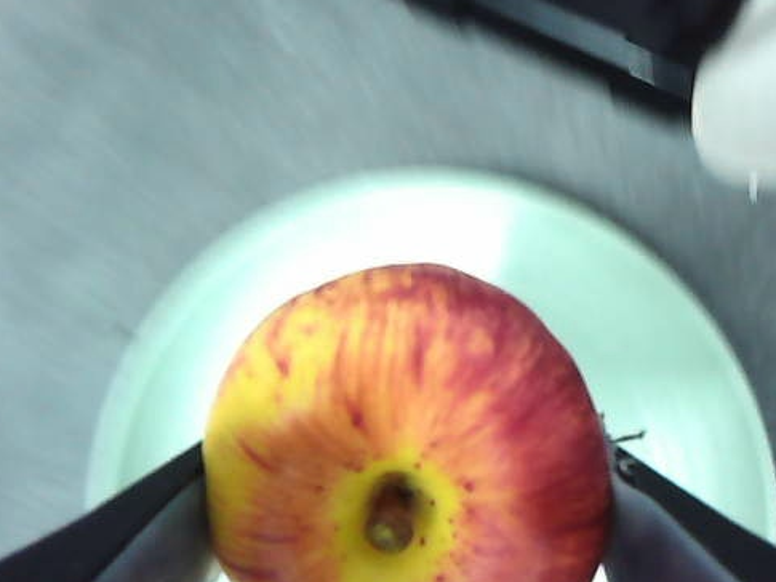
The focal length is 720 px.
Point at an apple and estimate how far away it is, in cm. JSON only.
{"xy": [404, 446], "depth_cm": 11.0}
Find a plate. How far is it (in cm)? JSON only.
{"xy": [660, 366], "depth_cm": 23.0}
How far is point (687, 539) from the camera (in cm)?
10.4
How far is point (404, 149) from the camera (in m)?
0.261
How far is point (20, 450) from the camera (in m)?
0.270
